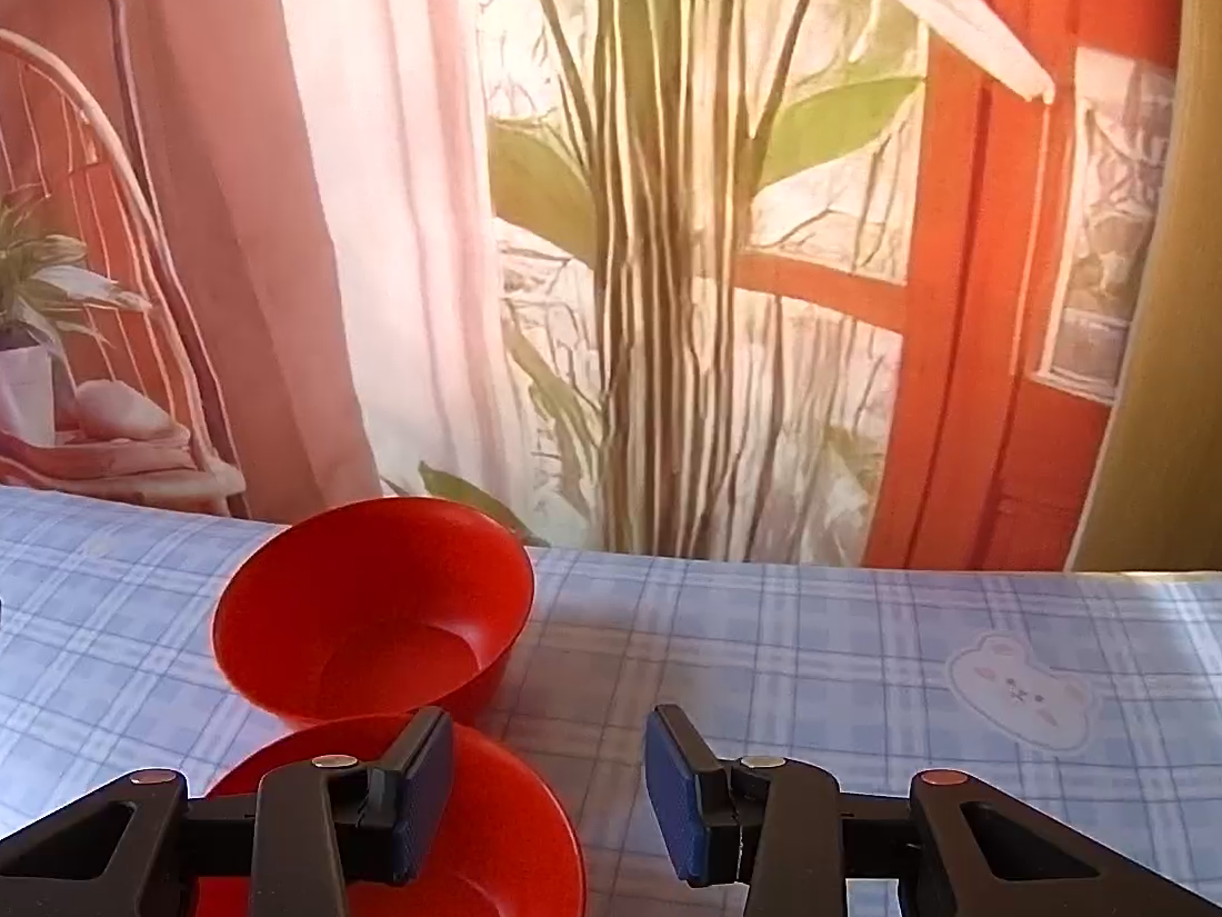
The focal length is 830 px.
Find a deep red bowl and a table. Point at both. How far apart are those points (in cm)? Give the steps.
Deep red bowl: at (378, 620), depth ≈ 33.9 cm
Table: at (978, 643), depth ≈ 31.1 cm
Gap in the image plane ≈ 24.8 cm
Depth gap = 33.9 − 31.1 = 2.8 cm
Distance = √(gap in the image plane² + depth gap²) = √(24.8² + 2.8²) = 25.0 cm
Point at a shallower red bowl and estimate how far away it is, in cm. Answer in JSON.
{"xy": [500, 865], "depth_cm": 23.2}
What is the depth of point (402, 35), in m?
0.319
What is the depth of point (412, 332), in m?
0.422
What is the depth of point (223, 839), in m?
0.080
